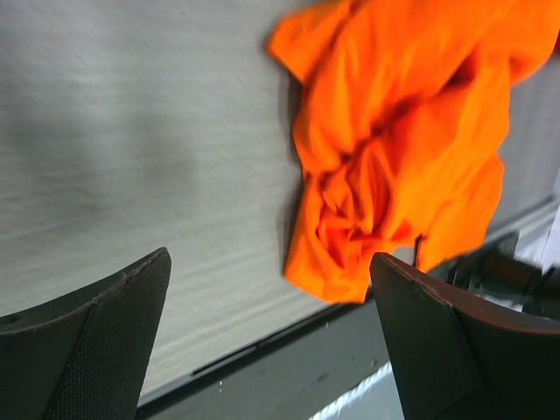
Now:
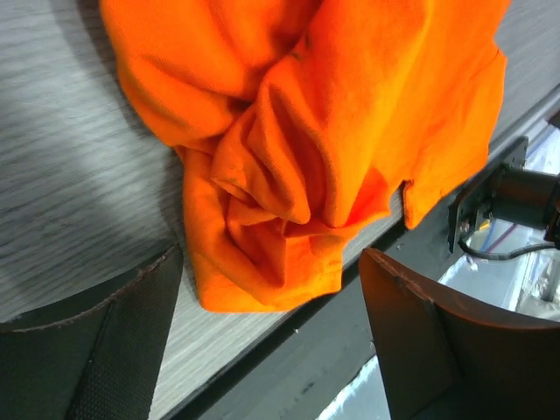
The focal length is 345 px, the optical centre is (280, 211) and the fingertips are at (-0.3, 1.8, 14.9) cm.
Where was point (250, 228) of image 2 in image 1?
[330, 231]
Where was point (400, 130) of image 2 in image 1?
[426, 197]
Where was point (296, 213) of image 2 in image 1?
[365, 225]
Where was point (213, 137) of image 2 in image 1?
[328, 173]
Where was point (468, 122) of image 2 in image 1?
[472, 206]
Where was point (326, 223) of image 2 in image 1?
[379, 236]
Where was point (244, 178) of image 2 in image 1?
[340, 198]
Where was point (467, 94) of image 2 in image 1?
[473, 185]
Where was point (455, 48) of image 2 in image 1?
[470, 152]
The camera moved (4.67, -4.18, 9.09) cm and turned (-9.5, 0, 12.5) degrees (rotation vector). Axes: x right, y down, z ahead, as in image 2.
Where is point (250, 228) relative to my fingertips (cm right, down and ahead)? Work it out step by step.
Match in image 1: (330, 231)
Lens distortion: small
Corrected for the turn = (330, 231) rotated by (9.5, 0, -12.5) degrees = (327, 163)
Shift in x = 327 - 250 = 77 px
Pixels from centre = 327 - 280 = 47 px
Depth = (focal length * move right - pixels from centre * move ahead) / shift = (345 * 4.67 - 47 * 9.09) / 77 = (1611.15 - 427.23) / 77 = 1183.92 / 77 = 15.4 cm
Right of the camera = (x - centre x) * depth / focal length = (250 - 280) * 15.4 / 345 = -1.3 cm
Down from the camera = (y - centre y) * depth / focal length = (228 - 211) * 15.4 / 345 = 0.8 cm
Offset = (right, down, depth) - fingertips = (-1.3, 0.8, 15.4) - (-0.3, 1.8, 14.9) = (-1.0, -1.0, 0.5) cm
Would closing now pinch that exact spot? maybe
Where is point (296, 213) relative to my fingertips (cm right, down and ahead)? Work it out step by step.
Match in image 1: (365, 225)
Lens distortion: small
Corrected for the turn = (365, 225) rotated by (9.5, 0, -12.5) degrees = (361, 149)
Shift in x = 361 - 296 = 65 px
Pixels from centre = 361 - 280 = 81 px
Depth = (focal length * move right - pixels from centre * move ahead) / shift = (345 * 4.67 - 81 * 9.09) / 65 = (1611.15 - 736.29) / 65 = 874.86 / 65 = 13.5 cm
Right of the camera = (x - centre x) * depth / focal length = (296 - 280) * 13.5 / 345 = 0.6 cm
Down from the camera = (y - centre y) * depth / focal length = (213 - 211) * 13.5 / 345 = 0.1 cm
Offset = (right, down, depth) - fingertips = (0.6, 0.1, 13.5) - (-0.3, 1.8, 14.9) = (0.9, -1.7, -1.4) cm
Would closing now pinch that exact spot? no
